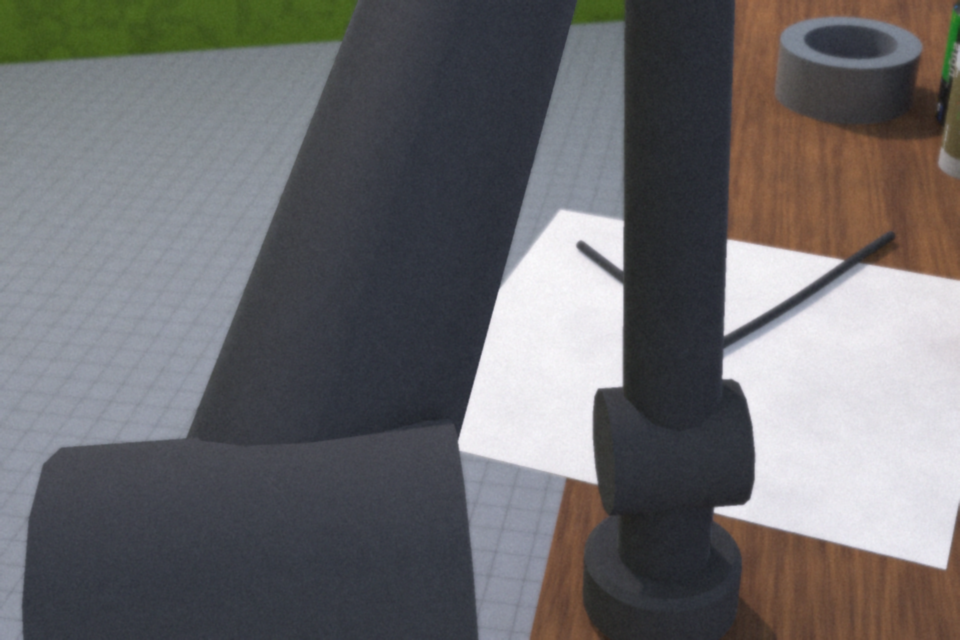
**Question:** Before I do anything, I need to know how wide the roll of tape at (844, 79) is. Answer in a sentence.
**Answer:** From the image, the width of the roll of tape at (844, 79) is estimated at 11.0 centimeters.

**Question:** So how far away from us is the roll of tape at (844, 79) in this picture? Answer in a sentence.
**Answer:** The roll of tape at (844, 79) is at a depth of 111.8 centimeters.

